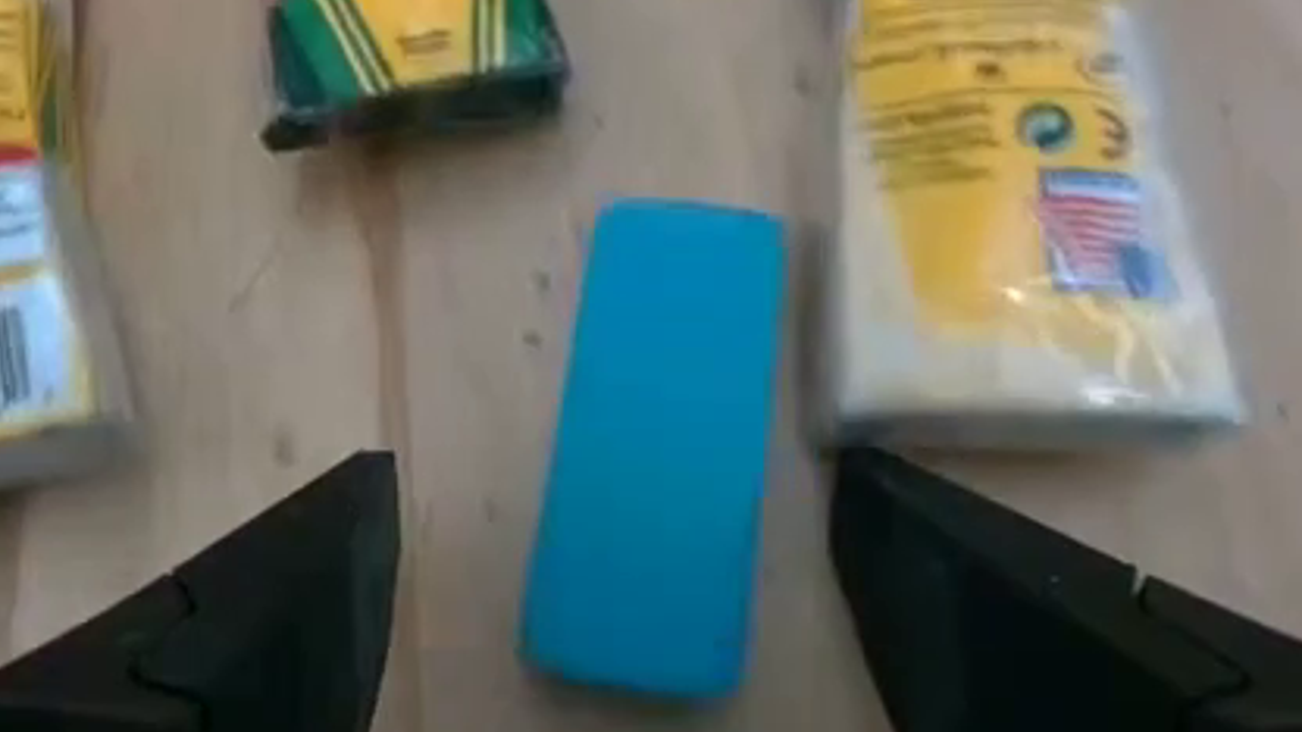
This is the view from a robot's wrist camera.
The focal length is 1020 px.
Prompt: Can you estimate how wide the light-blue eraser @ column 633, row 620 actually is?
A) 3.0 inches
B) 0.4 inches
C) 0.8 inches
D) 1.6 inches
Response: C) 0.8 inches

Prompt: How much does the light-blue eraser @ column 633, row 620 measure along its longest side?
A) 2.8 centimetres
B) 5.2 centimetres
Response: B) 5.2 centimetres

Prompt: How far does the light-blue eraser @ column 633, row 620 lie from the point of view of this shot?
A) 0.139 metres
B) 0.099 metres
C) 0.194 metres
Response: B) 0.099 metres

